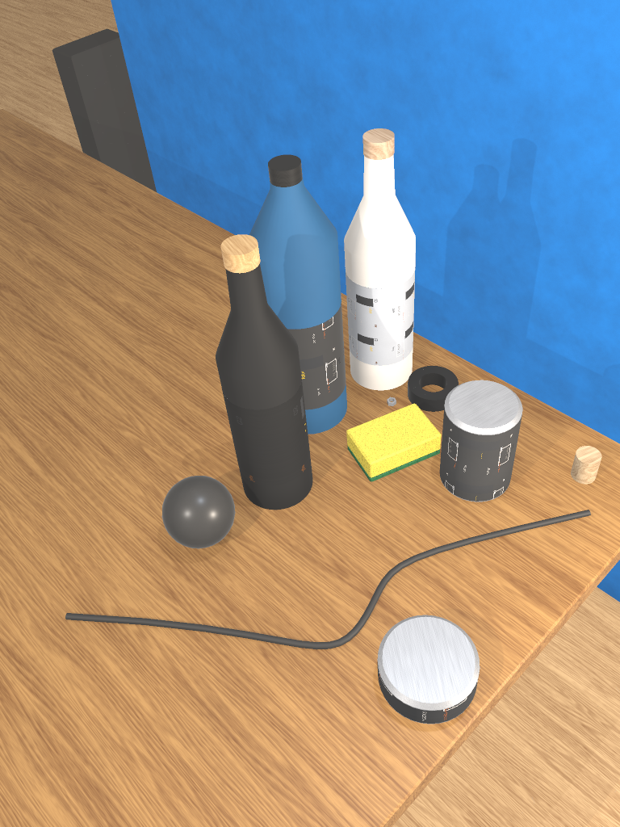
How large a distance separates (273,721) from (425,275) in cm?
93.6

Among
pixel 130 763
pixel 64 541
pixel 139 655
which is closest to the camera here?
pixel 130 763

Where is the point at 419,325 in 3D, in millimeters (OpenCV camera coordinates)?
(212, -170, 1487)

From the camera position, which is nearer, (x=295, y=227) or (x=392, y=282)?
(x=295, y=227)

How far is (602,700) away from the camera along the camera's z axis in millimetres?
1373

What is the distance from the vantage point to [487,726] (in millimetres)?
1356

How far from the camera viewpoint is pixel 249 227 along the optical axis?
1738 millimetres

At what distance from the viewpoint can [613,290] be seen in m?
1.11

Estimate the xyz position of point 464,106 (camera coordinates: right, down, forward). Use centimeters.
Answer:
(22.7, -45.1, 112.8)

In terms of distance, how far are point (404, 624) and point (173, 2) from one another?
4.361 feet

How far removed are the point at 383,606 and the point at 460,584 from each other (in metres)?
0.08

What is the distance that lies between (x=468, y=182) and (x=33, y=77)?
10.200 feet

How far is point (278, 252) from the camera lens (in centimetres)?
71.2

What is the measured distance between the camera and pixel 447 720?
634 millimetres

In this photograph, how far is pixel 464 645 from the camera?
64.7cm

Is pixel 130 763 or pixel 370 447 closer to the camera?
pixel 130 763

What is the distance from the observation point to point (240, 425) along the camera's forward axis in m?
0.72
